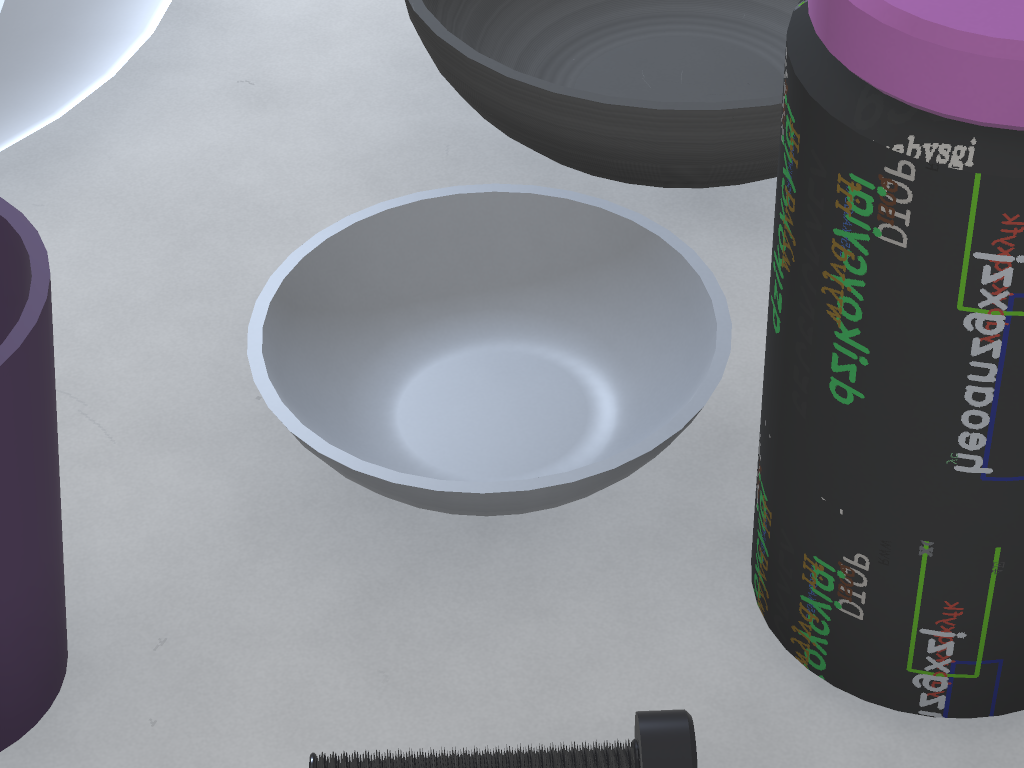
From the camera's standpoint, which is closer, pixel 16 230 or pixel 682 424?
pixel 16 230

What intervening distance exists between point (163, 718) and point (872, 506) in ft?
0.45

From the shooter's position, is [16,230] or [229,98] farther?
[229,98]

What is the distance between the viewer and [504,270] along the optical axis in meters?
0.49

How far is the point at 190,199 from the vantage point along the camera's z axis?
0.54 meters

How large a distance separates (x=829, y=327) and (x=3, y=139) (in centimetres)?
24.5

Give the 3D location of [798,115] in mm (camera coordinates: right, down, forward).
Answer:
(45, -42, 348)

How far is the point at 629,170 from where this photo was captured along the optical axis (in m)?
0.50

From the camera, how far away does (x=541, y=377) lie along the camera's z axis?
47.7 centimetres

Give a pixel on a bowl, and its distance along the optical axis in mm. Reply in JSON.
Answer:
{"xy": [489, 346], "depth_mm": 485}

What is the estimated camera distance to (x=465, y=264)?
49.1 centimetres

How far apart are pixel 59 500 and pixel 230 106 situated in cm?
19.2

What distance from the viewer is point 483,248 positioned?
491mm

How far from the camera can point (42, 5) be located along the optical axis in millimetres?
588

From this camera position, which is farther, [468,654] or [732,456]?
[732,456]

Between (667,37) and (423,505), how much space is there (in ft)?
0.64

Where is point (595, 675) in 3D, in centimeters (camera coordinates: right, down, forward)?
(1.6, 5.5, 41.8)

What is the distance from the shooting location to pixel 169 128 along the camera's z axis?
1.832ft
